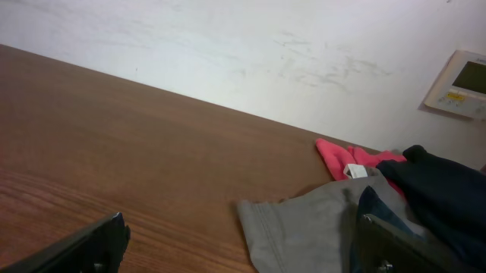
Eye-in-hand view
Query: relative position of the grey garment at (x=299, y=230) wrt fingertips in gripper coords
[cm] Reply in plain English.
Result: I can touch the grey garment at (x=299, y=230) with my fingertips by moving 7.6 centimeters to the right, 17.6 centimeters down and 17.2 centimeters forward.
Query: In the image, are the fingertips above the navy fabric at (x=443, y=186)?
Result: No.
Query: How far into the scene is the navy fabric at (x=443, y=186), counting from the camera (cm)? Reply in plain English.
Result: Seen from the camera, the navy fabric at (x=443, y=186) lies at a depth of 36.6 centimeters.
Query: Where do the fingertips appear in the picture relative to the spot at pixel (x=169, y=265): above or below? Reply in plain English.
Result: The fingertips appear above the spot at pixel (x=169, y=265) in the picture.
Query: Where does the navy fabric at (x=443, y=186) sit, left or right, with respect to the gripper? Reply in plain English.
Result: To line up with the navy fabric at (x=443, y=186), the gripper must shift right.
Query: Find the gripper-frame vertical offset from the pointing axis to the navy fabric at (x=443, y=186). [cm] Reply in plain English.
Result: The TCP, moving up or down in the end effector's frame to center on the navy fabric at (x=443, y=186), needs to go 14.9 centimeters down.
